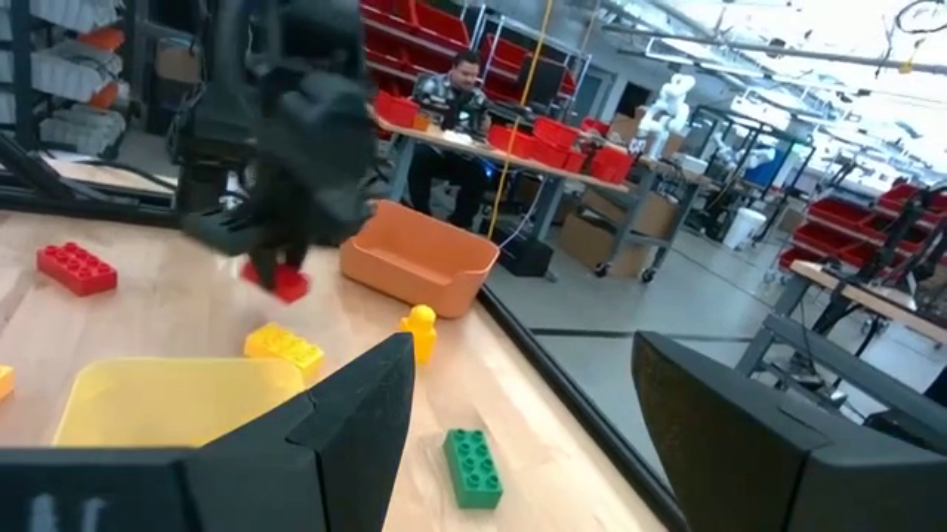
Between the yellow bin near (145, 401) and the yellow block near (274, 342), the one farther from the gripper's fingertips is the yellow block.
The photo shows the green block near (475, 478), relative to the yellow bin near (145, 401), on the right.
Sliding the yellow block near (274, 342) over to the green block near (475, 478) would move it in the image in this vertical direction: down.
